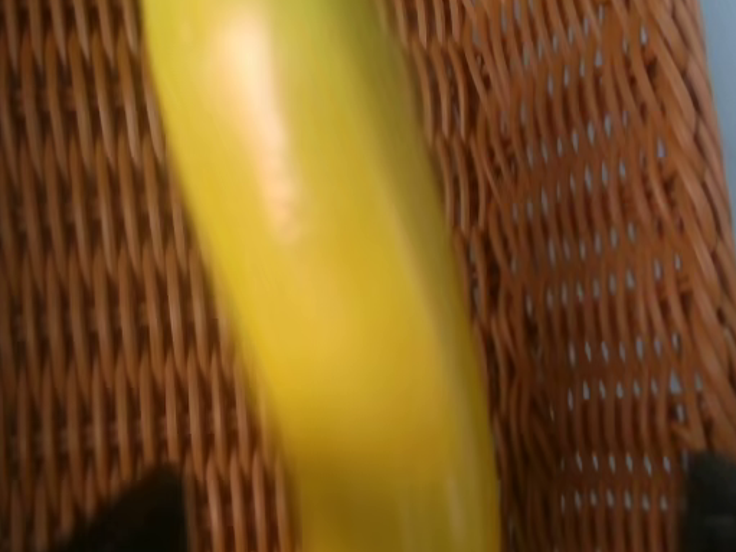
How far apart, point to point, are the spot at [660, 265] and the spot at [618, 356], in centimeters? Straight line: 2.3 cm.
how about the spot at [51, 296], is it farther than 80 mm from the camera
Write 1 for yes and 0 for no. 1
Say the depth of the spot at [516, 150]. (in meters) 0.206 m or so.
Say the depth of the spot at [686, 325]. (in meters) 0.176 m, roughly.
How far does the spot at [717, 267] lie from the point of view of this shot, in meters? Close to 0.173 m.
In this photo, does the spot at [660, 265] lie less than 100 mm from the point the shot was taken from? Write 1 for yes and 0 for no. 0
